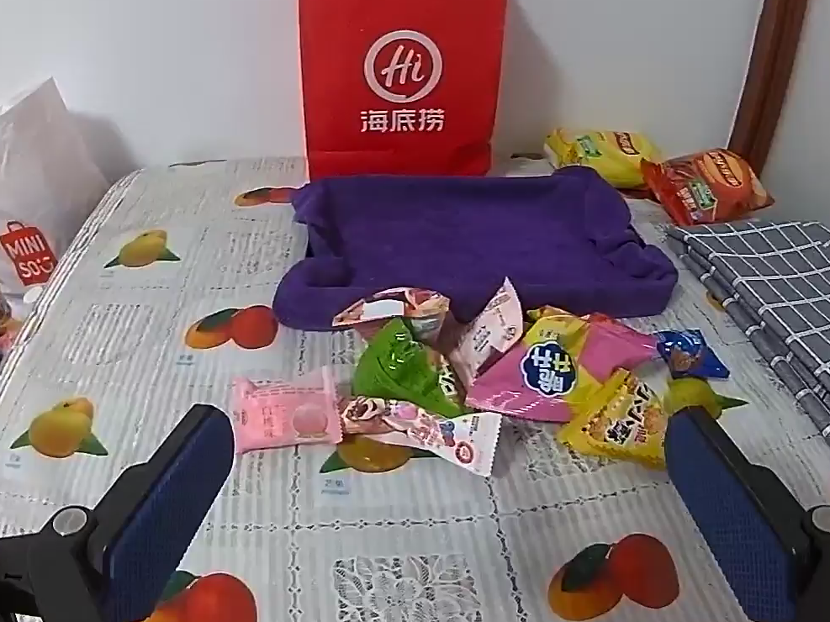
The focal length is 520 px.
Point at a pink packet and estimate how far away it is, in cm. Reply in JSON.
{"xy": [274, 415], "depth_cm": 31.2}
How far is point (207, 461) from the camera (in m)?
0.086
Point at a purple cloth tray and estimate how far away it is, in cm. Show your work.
Position in the image: (559, 234)
Endpoints: (307, 254), (640, 239)
Size in the image = √((640 − 307)² + (254 − 239)²) = 333 px
Actual size ≈ 32.4 cm
Depth = focal length × actual size / size in the image = 520 × 32.4 / 333 = 50.6 cm
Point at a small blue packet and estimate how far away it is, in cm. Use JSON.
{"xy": [685, 351], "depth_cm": 39.5}
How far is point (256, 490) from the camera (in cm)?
28.4
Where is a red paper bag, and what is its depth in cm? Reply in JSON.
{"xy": [400, 40], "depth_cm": 52.0}
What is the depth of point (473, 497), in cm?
29.8
